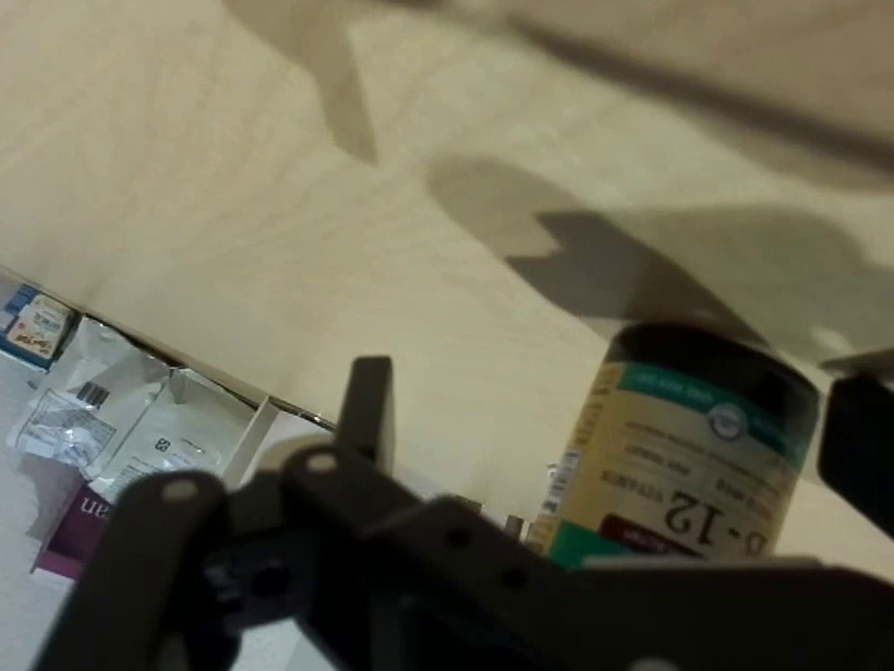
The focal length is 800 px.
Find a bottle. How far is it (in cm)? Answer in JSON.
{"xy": [677, 460], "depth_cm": 14.6}
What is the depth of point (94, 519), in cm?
101.2
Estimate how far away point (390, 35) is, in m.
0.12
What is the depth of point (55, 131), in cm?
25.0
